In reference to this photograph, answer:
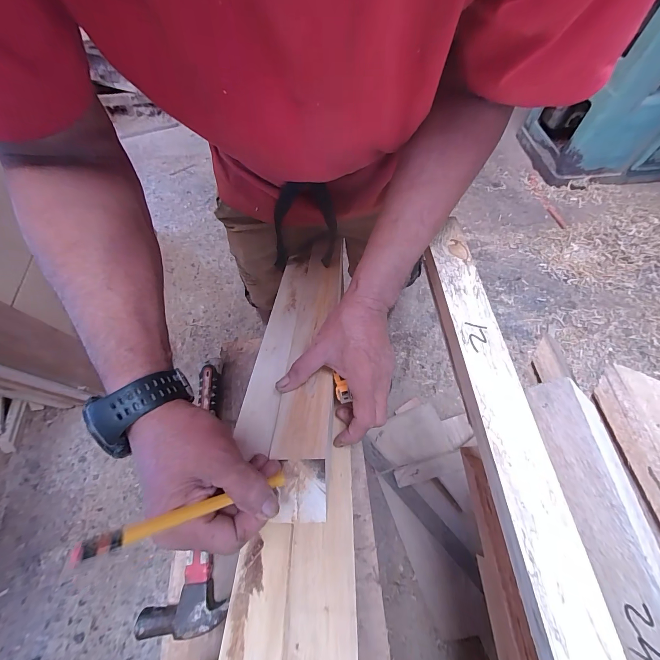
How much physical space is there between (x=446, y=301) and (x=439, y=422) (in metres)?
0.751

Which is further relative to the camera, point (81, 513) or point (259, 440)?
point (81, 513)

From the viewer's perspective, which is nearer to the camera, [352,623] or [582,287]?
[352,623]

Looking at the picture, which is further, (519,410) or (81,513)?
(81,513)

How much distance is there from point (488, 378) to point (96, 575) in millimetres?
1206

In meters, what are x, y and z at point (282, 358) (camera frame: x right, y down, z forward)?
(-0.061, 0.036, 0.402)

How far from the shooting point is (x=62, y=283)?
0.808ft

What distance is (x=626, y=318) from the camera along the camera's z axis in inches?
46.49

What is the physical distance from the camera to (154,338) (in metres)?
0.261

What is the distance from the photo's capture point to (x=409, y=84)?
245 millimetres

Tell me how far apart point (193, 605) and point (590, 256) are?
1676 millimetres

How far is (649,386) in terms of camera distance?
1.082 ft

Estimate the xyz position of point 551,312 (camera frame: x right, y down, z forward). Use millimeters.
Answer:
(864, -69, 1221)

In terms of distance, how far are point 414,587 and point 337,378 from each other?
2.782ft

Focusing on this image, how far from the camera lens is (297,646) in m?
0.225

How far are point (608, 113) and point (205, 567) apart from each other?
6.390 feet

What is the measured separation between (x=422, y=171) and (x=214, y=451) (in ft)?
1.027

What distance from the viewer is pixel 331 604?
24.2 cm

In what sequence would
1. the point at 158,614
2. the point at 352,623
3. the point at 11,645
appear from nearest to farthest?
the point at 352,623 → the point at 158,614 → the point at 11,645

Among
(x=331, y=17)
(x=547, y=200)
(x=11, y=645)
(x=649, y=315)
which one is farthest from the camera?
(x=547, y=200)

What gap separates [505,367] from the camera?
308 millimetres

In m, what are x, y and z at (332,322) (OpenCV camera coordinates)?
(0.003, -0.008, 0.345)

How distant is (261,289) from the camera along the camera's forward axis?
67.7 cm
